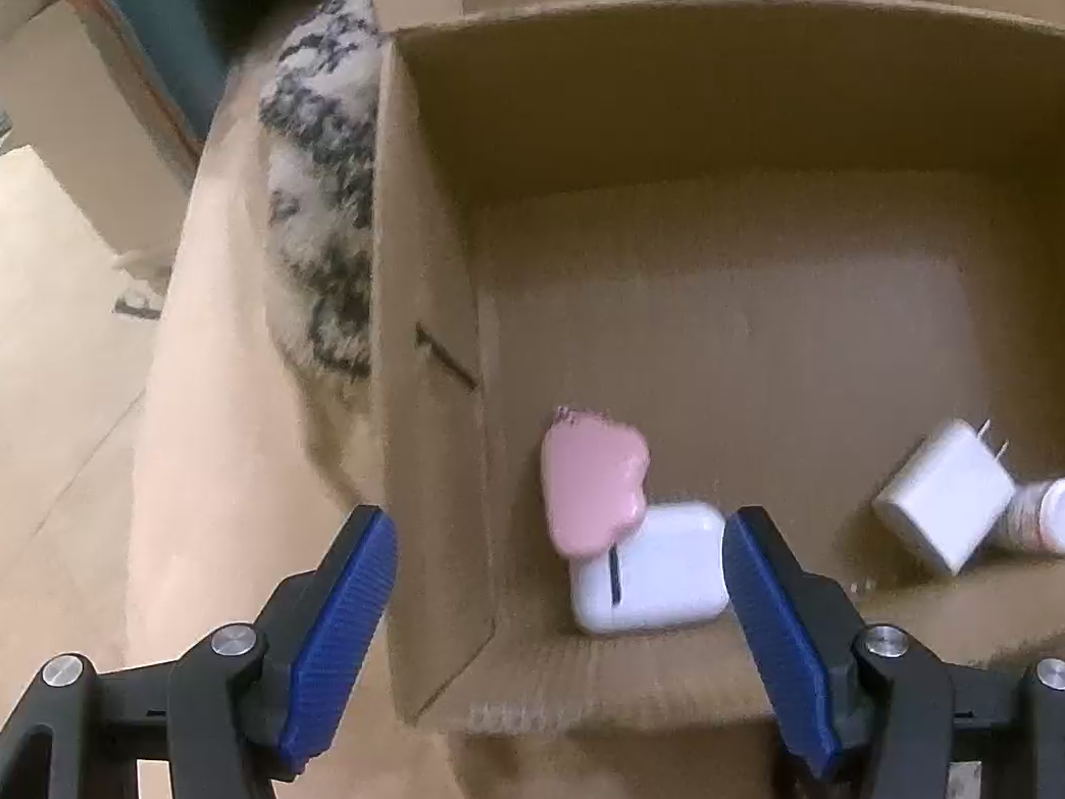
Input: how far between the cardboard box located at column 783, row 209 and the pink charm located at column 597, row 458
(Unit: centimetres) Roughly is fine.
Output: About 13cm.
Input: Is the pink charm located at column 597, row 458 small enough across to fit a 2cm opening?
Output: Nope.
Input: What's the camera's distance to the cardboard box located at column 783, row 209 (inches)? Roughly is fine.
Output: About 10in.
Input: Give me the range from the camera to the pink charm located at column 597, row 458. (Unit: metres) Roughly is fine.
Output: About 0.21m.
